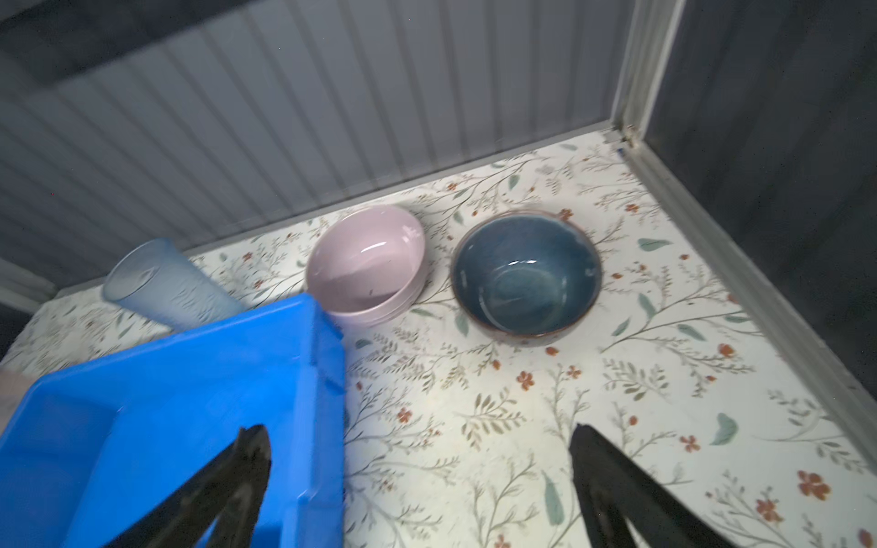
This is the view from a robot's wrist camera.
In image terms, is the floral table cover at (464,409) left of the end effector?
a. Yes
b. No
b
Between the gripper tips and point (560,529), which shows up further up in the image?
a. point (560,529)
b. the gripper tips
b
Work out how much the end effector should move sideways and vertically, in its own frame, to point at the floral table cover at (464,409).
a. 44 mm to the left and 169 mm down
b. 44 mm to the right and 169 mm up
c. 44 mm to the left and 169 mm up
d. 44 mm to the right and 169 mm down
d
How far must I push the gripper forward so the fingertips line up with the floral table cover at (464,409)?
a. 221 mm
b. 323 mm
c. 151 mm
c
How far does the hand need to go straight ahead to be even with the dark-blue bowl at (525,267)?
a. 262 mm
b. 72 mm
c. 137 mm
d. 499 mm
a
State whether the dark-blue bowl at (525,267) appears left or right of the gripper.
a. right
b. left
a
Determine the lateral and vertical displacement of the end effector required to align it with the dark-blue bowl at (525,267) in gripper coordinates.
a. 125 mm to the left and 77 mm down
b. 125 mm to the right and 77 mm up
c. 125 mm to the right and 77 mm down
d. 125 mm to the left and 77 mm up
c
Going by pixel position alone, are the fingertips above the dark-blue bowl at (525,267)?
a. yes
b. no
b
